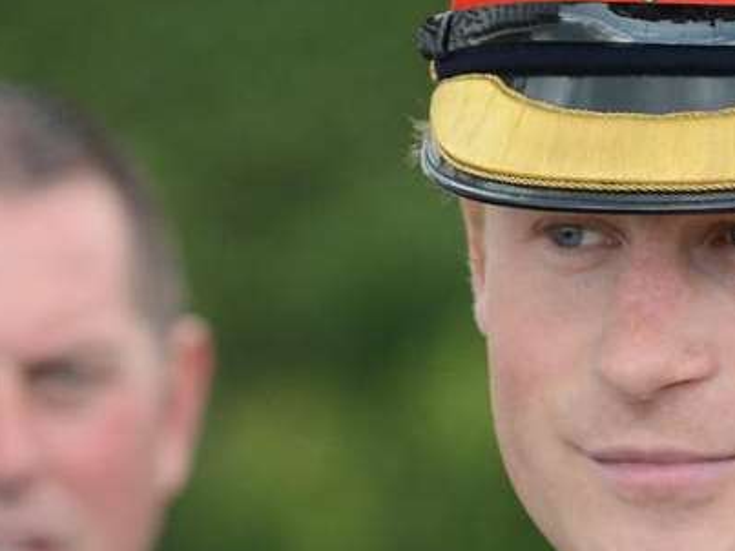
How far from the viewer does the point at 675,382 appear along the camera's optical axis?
6.37m

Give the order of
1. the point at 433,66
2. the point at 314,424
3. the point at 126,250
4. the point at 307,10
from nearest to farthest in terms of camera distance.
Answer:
the point at 433,66
the point at 126,250
the point at 314,424
the point at 307,10

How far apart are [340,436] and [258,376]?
7.93 meters

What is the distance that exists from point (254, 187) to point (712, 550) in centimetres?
4601

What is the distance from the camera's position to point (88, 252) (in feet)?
35.8

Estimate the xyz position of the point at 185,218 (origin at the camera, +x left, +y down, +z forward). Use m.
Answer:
(1.05, -0.33, 51.66)

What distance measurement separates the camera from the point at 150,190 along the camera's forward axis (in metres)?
11.6

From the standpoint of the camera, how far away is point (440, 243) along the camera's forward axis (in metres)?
48.0

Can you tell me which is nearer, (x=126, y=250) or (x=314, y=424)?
(x=126, y=250)

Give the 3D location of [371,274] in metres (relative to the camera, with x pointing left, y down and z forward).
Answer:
(-0.02, -0.01, 49.32)

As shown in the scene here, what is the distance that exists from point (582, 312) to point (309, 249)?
44077 mm

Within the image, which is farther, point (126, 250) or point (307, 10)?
point (307, 10)

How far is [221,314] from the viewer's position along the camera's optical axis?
50088 mm

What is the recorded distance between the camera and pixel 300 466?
1466 inches

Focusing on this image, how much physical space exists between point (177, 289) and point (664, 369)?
5074 millimetres

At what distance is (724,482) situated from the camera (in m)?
6.39

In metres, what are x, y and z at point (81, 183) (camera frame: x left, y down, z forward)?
(0.36, -0.11, 11.13)

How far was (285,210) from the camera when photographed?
5212cm

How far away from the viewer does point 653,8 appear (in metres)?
6.62

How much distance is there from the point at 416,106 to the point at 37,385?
1661 inches

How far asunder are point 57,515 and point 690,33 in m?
3.98

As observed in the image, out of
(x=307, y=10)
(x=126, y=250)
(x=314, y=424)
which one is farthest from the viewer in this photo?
(x=307, y=10)
